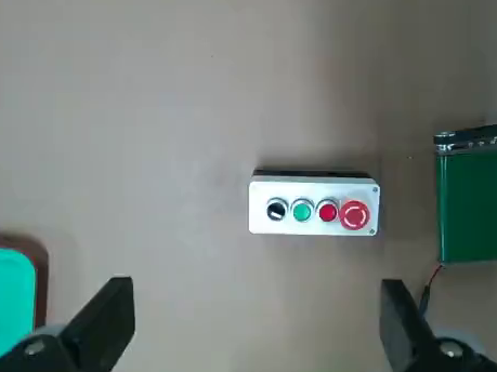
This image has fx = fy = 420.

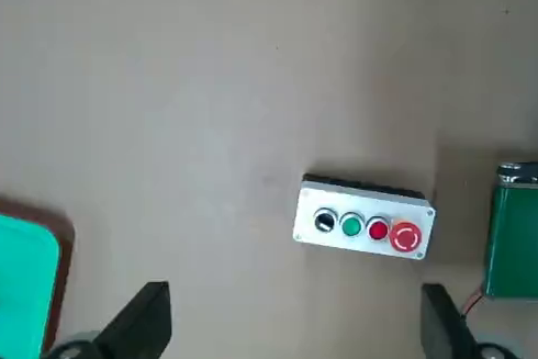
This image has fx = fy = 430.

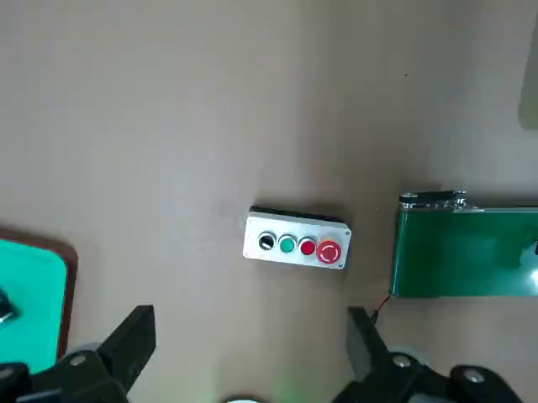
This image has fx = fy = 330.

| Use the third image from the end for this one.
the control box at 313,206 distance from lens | 54.5 cm |
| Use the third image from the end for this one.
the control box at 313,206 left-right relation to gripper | right |
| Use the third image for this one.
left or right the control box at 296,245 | right |
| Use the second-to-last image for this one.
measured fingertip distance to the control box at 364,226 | 37.6 cm |
